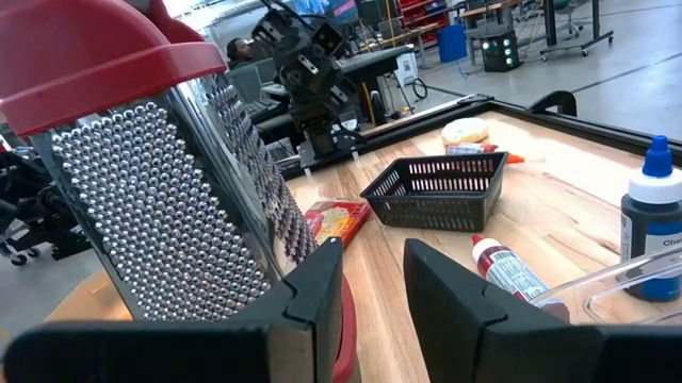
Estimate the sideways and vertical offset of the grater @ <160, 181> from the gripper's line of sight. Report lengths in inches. Needs 3.5 inches to the left and 0.3 inches up to point at the grater @ <160, 181>.
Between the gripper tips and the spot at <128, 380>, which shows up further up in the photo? The gripper tips are further up in the photo.
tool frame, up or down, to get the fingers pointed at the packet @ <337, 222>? For pointing at the packet @ <337, 222>, the required vertical shift in the gripper's own frame is down.
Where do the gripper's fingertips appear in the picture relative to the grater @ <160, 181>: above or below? In the picture, the gripper's fingertips are below the grater @ <160, 181>.
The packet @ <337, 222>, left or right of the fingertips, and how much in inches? 0.6 inches to the left, approximately.
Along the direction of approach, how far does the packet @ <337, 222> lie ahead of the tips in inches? 13.4 inches or so.
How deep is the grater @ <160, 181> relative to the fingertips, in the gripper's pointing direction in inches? 1.8 inches in the pointing direction.
